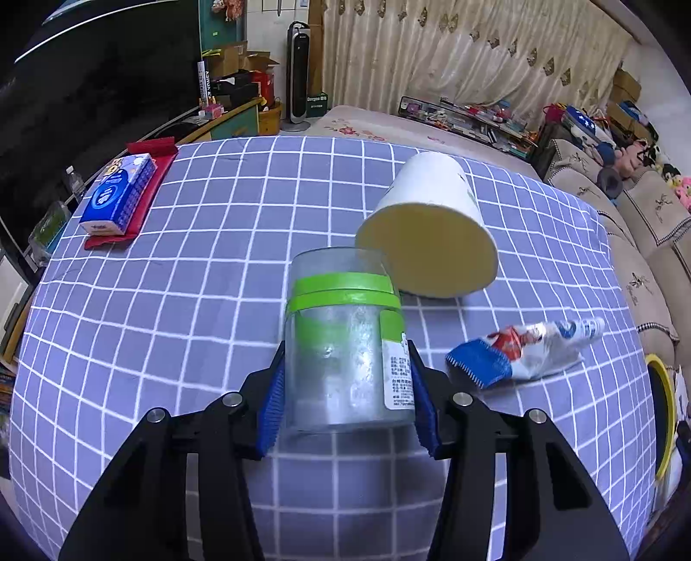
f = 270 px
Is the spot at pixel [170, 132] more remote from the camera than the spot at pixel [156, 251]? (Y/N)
Y.
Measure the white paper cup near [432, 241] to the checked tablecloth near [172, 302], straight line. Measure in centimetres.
14.0
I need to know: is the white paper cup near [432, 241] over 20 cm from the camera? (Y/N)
N.
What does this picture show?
A black two-fingered gripper is around a clear container with a green band, over a table with a blue-and-white checked cloth that also holds a tipped paper cup, a crumpled tube-like packet and some packages, with a sofa and curtains behind.
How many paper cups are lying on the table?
Just one
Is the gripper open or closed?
The gripper is partly open, with its fingers on either side of a clear container.
